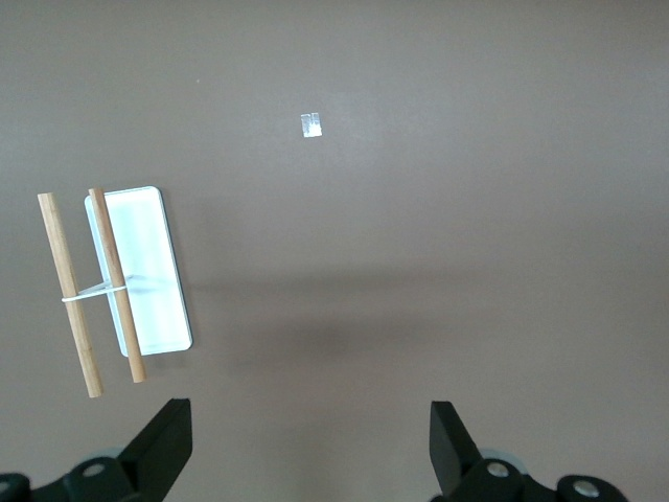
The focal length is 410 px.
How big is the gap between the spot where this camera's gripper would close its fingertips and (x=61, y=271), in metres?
0.417

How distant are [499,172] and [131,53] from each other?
51.8 cm

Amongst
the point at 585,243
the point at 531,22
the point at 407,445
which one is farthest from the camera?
the point at 407,445

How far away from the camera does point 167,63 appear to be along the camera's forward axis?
0.534m

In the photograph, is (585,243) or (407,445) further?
(407,445)

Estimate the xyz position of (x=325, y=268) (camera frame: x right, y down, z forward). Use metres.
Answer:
(-0.017, 0.018, 0.578)

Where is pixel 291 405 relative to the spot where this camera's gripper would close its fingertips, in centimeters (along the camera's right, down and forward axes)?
(-6.1, 16.6, 45.2)

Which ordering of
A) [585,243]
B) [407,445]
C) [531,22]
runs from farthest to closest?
[407,445] → [585,243] → [531,22]

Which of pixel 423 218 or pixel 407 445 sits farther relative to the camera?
pixel 407 445

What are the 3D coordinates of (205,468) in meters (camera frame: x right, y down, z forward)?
(-0.210, 0.338, 0.639)

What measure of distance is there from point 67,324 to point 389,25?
2.049ft

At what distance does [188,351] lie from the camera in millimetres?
605

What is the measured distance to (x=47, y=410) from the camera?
627 mm

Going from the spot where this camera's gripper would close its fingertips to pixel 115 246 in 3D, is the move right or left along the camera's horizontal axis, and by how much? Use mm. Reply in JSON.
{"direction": "left", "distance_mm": 255}

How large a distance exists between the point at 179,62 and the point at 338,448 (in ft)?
1.976

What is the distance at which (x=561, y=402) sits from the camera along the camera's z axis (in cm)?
60.7

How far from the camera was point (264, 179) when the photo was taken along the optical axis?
0.558 meters

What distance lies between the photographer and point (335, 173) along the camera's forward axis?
555 mm

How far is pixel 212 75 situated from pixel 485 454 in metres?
0.680

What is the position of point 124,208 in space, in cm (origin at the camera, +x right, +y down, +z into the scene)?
(-29.9, -6.6, 56.6)

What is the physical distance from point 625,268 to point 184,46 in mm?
678

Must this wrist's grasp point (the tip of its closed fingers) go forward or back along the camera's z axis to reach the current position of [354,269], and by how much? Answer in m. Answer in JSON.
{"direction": "forward", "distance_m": 0.414}

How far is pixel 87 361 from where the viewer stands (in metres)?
0.465

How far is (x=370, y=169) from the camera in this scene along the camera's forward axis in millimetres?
553

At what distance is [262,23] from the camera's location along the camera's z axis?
523 millimetres

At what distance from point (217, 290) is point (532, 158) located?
1.561ft

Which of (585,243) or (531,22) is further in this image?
(585,243)
